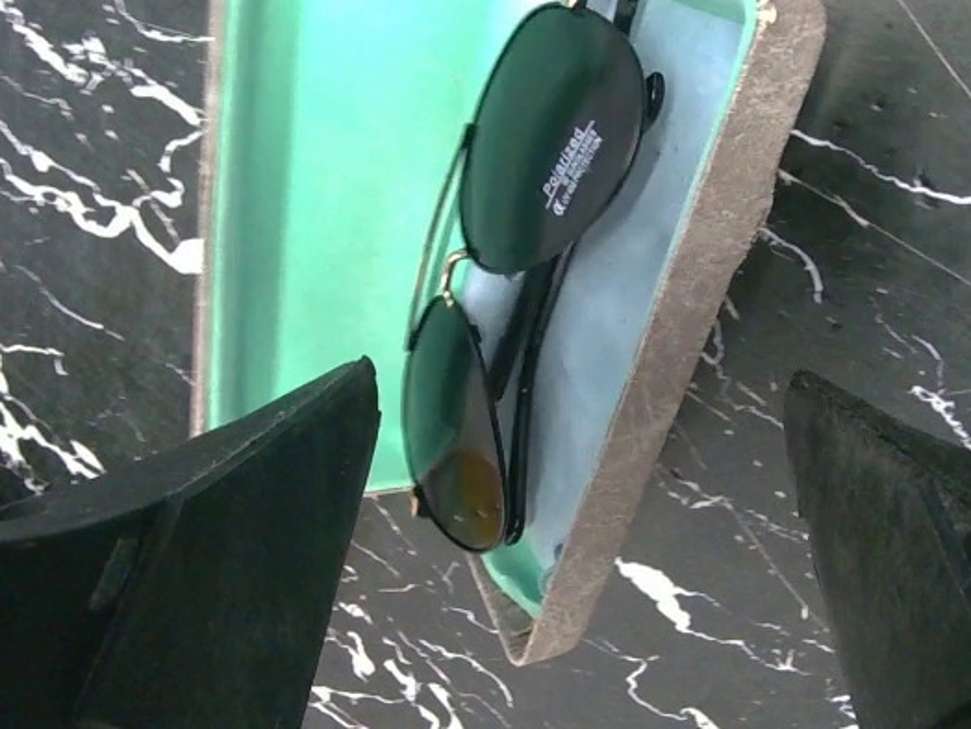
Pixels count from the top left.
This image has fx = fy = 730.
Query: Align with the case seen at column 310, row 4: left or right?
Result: Left.
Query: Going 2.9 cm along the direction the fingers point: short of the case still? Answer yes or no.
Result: Yes.
